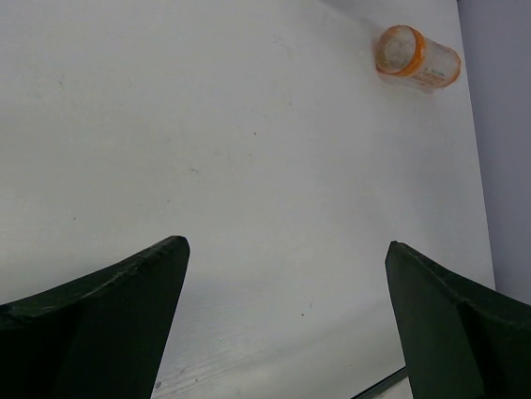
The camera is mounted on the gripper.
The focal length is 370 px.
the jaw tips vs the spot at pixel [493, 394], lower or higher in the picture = Higher
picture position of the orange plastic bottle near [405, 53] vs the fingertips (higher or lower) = Higher
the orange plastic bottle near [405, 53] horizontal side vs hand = Right
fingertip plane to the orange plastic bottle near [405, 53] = 39 centimeters
